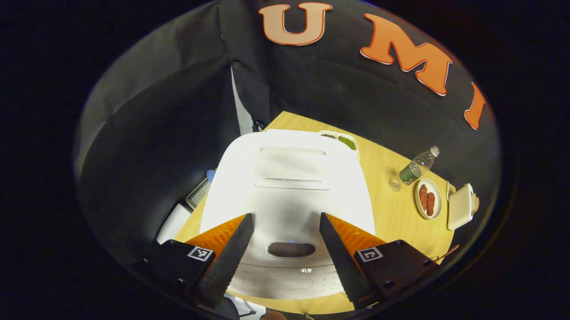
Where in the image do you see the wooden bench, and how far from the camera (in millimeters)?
[392,209], 235 millimeters

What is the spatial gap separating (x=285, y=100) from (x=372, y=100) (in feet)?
1.255

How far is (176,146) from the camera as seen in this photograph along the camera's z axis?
21.66 inches

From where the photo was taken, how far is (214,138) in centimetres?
82.1

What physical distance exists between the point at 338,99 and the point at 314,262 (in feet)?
1.785

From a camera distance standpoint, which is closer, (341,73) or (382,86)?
(382,86)

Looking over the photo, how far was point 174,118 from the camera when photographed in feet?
1.486

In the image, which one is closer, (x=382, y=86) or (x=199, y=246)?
(x=199, y=246)

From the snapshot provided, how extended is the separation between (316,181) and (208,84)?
2.379 feet

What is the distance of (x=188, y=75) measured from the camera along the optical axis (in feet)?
1.261

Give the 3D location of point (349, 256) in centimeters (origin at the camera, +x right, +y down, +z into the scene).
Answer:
(4.3, 7.2, 6.9)

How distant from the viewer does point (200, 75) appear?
45.0cm

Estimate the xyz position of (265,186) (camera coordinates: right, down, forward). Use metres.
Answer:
(-0.027, 0.038, 0.193)

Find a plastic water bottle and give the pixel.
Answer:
(416,162)

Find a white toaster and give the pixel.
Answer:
(459,206)

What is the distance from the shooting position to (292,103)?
59.4 cm

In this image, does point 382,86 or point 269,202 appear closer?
point 269,202

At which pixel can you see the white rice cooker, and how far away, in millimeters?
(289, 186), 195 millimeters

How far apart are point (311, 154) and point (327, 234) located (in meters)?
0.151

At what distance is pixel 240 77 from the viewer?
24.42 inches

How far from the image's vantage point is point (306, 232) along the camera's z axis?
0.155 meters
